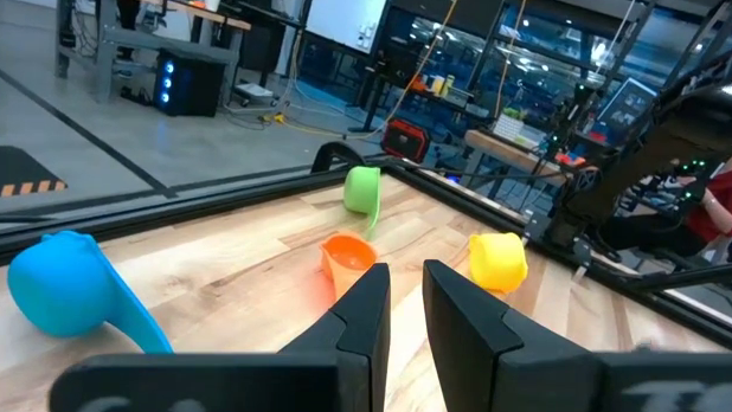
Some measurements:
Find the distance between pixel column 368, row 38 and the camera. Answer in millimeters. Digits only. 3922
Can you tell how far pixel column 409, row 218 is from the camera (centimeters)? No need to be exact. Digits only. 64
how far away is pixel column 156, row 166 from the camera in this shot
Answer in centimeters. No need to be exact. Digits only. 240
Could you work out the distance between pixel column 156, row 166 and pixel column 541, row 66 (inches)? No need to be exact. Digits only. 143
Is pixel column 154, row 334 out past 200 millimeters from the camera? yes
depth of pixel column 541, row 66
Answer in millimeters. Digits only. 3881
